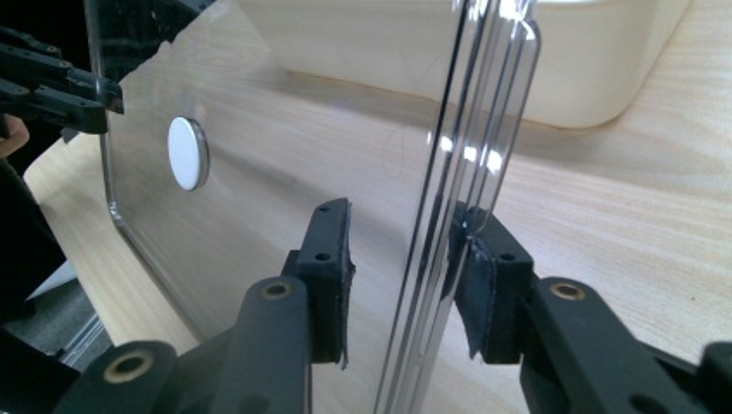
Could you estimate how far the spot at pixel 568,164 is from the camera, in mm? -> 184 mm.
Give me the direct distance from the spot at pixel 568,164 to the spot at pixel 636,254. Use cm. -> 5.3 cm.
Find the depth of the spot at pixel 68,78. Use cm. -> 27.0 cm.
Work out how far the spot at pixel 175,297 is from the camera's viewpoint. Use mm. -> 241 mm.
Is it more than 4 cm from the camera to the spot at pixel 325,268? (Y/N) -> Y.
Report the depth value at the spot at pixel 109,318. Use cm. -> 25.0 cm.
